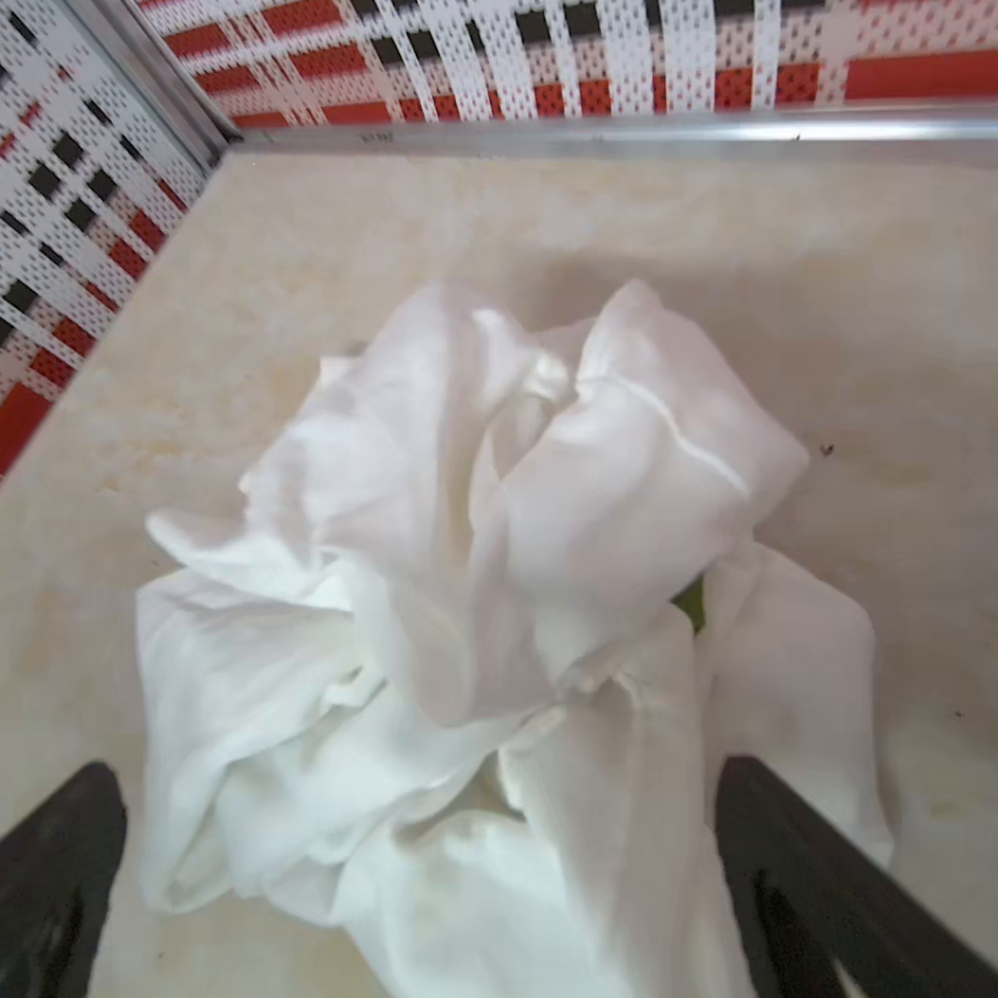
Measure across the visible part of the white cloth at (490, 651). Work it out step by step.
Real size ≈ 25.0 cm
Endpoints: (140, 655), (871, 647)
Apparent size = √((871 − 140)² + (655 − 647)²) = 731 px
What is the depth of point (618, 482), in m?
0.14
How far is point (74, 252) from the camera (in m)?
0.54
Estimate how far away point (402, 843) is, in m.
0.16
